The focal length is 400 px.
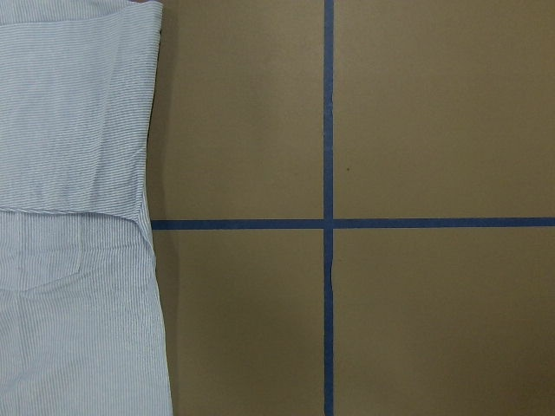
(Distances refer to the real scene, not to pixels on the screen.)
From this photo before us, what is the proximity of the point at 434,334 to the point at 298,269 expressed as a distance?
0.16m

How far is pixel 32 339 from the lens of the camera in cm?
39.7

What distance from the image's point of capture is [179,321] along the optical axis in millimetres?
406

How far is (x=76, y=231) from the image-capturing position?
0.40 meters

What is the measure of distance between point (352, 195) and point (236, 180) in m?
0.12

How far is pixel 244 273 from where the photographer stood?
0.41 meters

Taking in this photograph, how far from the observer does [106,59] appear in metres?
0.41

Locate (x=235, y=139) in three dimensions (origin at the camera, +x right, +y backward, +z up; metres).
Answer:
(-0.045, -0.414, 0.070)

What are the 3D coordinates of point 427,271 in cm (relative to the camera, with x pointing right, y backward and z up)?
(15.4, -41.6, -6.8)

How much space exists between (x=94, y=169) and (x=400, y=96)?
0.32 metres

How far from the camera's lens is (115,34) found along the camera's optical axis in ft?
1.33

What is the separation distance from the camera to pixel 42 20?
0.41m

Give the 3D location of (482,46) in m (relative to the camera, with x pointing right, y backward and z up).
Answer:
(0.217, -0.425, 0.171)

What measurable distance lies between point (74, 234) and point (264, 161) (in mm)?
204

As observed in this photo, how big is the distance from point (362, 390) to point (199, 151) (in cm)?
29.7

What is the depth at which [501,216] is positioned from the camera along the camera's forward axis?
0.42 metres

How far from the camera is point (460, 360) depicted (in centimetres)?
41.5

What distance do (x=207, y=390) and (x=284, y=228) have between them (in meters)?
0.18
